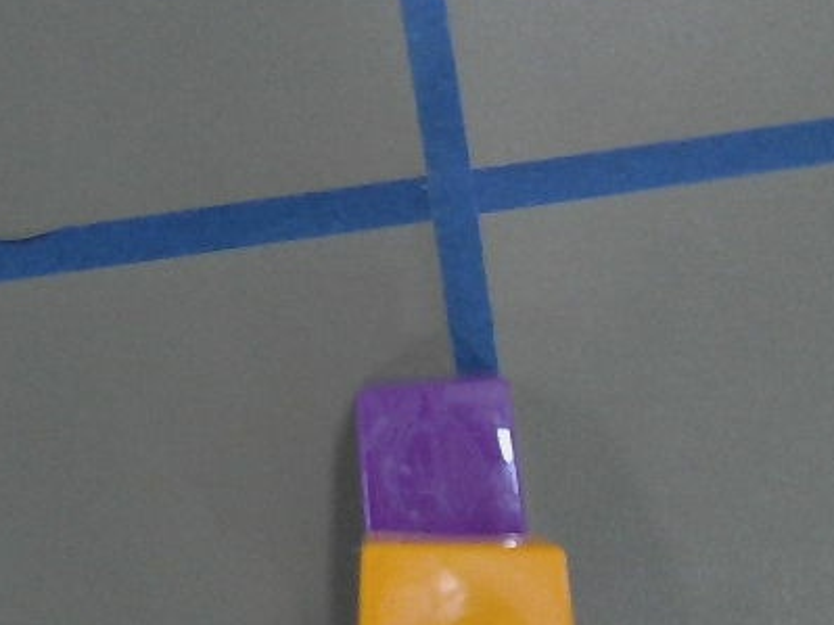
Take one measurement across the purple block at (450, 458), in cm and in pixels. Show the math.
True size: about 3.0 cm
Endpoints: (362, 466), (512, 454)
Size in the image = sqrt((512 - 362)^2 + (466 - 454)^2) = 150 px
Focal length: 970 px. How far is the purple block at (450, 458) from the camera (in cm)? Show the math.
Depth = focal length * true size / size in the image = 970 * 3.0 / 150 = 19.4 cm
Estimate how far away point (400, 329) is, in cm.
21.4
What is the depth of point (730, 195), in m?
0.213
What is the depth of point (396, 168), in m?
0.214
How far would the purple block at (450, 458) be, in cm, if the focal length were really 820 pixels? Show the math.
Depth = focal length * true size / size in the image = 820 * 3.0 / 150 = 16.4 cm
